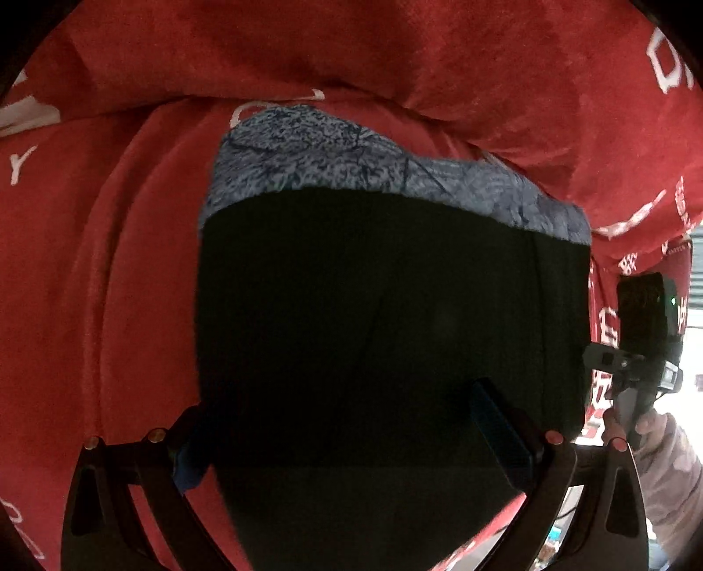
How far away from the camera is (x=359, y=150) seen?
72 millimetres

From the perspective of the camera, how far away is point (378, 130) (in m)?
0.162

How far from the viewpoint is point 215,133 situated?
12.2cm

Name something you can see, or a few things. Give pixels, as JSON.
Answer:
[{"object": "grey-blue band", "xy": [374, 171]}, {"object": "pants", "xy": [387, 334]}, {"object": "red blanket", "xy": [110, 308]}]

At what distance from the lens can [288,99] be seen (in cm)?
13.5

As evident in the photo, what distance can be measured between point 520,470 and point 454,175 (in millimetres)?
102

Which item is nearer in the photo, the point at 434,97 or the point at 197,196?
the point at 197,196

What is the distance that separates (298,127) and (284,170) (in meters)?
0.021

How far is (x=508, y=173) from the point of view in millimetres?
105

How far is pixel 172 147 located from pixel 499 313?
0.642 ft

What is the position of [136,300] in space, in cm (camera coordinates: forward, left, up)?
(10.2, 10.7, -0.1)

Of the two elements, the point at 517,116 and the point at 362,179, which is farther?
the point at 517,116

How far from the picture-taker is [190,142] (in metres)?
0.116

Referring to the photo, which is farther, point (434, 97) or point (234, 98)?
point (434, 97)

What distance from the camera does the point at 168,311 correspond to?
0.108 metres

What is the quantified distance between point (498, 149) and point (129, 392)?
0.319 meters

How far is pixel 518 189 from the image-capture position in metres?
0.113

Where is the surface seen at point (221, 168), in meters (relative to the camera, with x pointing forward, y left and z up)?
(0.068, 0.040, 0.039)
